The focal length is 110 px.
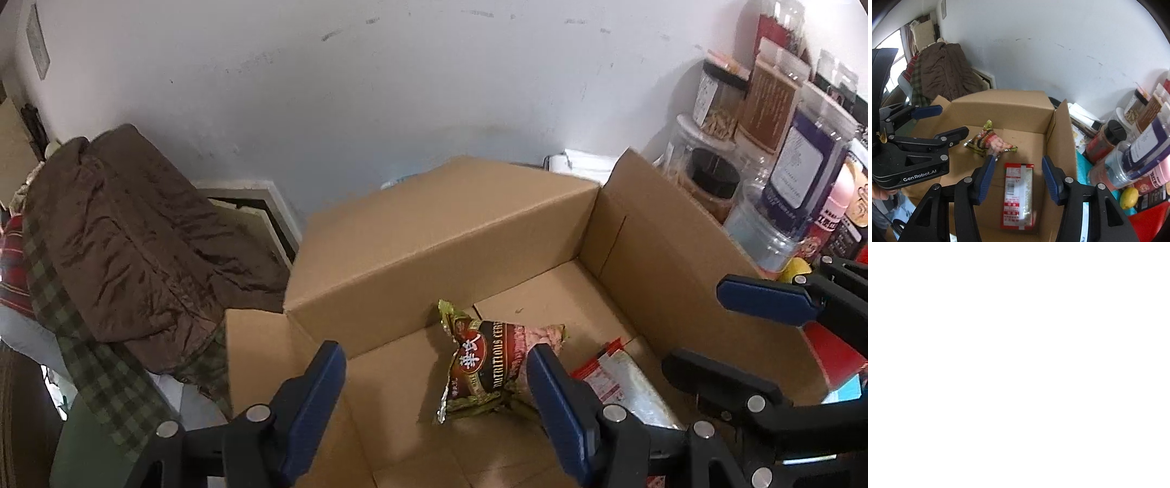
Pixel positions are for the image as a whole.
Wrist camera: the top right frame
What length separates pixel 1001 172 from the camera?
21.9 centimetres

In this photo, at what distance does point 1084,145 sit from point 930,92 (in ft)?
2.41

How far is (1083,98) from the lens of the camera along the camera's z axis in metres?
0.32

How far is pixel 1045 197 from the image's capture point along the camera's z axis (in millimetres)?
173

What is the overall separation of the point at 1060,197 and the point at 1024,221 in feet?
0.50

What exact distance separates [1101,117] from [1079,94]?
0.340 ft

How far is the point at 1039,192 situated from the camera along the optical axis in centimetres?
19.1

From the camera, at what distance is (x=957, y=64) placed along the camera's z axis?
0.55m

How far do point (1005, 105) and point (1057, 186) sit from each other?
0.599 feet

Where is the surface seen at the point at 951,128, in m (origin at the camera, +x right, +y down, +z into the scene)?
(-0.164, 0.004, 0.246)

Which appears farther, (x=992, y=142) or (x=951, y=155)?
(x=951, y=155)

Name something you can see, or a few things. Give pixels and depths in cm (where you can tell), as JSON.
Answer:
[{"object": "open cardboard box", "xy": [1000, 110], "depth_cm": 23.5}, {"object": "long red-and-white snack packet", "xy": [1019, 194], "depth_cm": 18.4}, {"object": "crumpled green-and-maroon cereal packet", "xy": [991, 142], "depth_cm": 20.6}, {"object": "yellow lemon", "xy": [1129, 197]}]

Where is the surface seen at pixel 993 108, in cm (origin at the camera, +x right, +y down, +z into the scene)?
(-5.3, -3.9, 23.3)

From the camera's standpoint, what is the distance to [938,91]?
1.668ft

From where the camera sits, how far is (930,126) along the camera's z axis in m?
0.18

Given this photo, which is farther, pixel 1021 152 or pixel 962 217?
pixel 1021 152

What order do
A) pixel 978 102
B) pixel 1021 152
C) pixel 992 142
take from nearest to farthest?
1. pixel 992 142
2. pixel 978 102
3. pixel 1021 152

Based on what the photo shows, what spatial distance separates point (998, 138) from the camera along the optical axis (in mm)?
215
